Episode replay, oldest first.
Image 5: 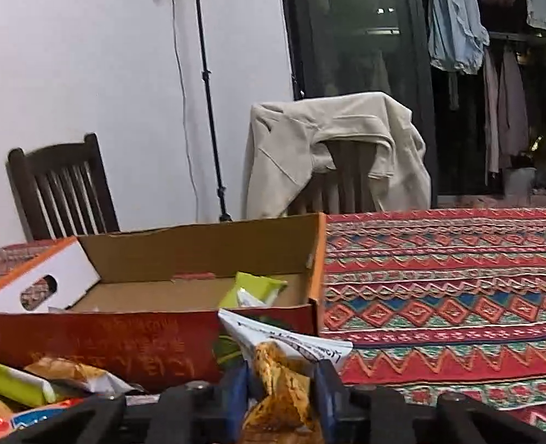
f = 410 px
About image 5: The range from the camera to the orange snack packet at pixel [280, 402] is 11.1 cm.
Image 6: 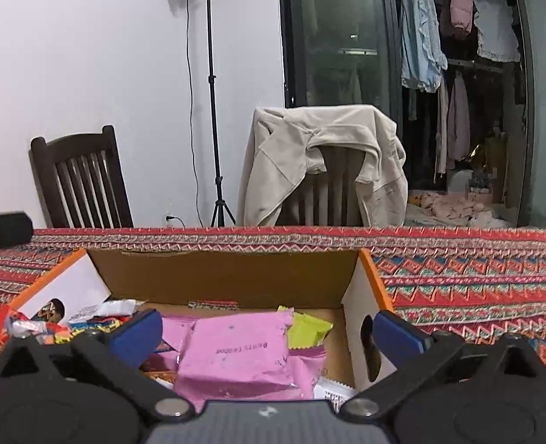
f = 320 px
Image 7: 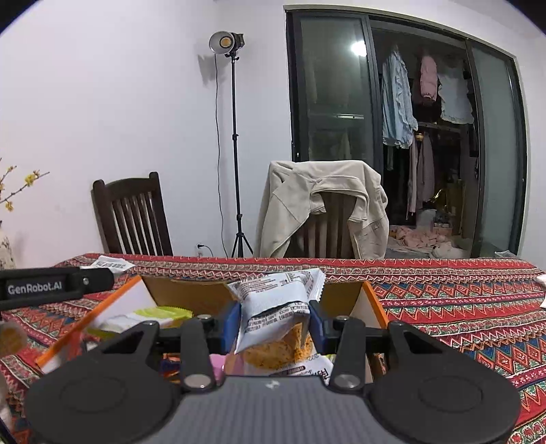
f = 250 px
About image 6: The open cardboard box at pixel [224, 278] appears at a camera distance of 34.2 cm.
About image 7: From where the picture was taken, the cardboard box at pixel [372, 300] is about 26.9 cm away.
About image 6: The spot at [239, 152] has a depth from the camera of 178.0 cm.
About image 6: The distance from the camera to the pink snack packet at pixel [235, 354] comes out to 17.3 cm.
